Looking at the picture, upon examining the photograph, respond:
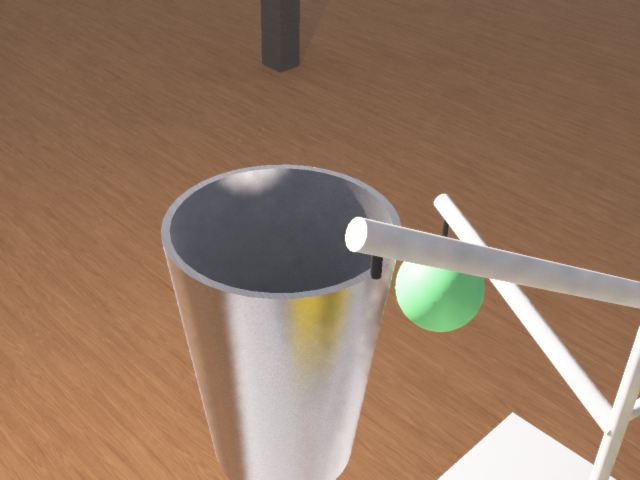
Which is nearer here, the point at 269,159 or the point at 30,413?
the point at 30,413

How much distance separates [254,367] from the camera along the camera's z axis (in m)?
0.27

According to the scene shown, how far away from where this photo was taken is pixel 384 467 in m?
1.66

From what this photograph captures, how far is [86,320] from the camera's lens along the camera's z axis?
2.02m

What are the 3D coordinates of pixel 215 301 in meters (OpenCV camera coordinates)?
(-0.033, 0.020, 0.256)

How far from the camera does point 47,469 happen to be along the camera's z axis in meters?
1.64

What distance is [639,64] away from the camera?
3.47 metres

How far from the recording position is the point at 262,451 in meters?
0.30

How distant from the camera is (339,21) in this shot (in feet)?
12.55

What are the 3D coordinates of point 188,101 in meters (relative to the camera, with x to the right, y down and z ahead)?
(-0.502, -0.529, 3.070)

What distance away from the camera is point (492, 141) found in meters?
2.86

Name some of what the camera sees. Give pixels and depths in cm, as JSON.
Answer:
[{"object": "ball", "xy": [438, 296], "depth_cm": 49.1}]

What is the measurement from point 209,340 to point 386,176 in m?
2.39

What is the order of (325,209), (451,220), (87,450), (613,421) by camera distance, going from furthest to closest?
(87,450) → (451,220) → (613,421) → (325,209)

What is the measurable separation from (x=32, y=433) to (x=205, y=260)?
5.143 ft

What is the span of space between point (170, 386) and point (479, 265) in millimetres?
1650

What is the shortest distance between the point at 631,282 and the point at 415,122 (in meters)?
2.69

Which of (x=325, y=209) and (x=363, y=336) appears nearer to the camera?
(x=363, y=336)
